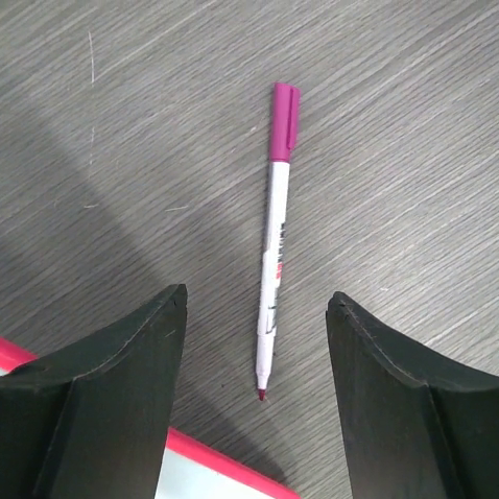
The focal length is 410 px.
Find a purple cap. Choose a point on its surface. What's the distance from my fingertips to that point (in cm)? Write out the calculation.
Where the fingertips would meet: at (255, 299), depth: about 14.9 cm
Purple cap: at (285, 101), depth: about 21.8 cm
Ahead = object depth - fingertip depth = 21.8 - 14.9 = 6.9 cm
Right of the fingertips: about 1.5 cm
Down from the fingertips: about -9.7 cm
Straight-line distance = sqrt(ahead^2 + right^2 + down^2) = sqrt(6.9^2 + 1.5^2 + (-9.7)^2) = 12.0 cm
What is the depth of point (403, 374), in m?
0.074
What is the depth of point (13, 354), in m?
0.108
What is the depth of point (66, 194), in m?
0.220
